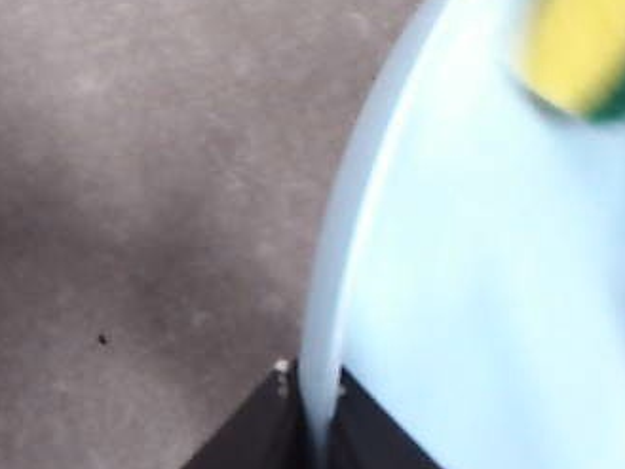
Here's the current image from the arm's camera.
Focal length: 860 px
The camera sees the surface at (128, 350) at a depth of 30.5 cm.
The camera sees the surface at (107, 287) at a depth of 31.2 cm.
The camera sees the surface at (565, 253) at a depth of 17.4 cm.
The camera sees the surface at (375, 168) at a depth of 11.4 cm.
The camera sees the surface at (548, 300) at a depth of 17.1 cm.
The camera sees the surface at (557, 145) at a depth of 17.2 cm.
